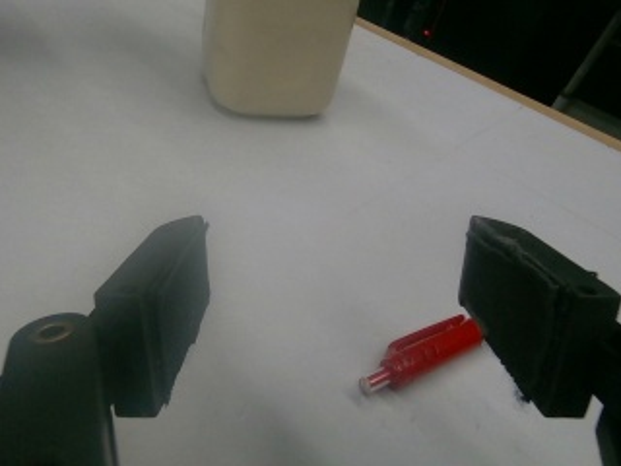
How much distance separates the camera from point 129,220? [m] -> 0.18 metres.
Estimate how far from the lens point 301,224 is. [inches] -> 8 inches.
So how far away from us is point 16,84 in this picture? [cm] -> 24 centimetres.
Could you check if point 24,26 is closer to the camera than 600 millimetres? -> Yep.
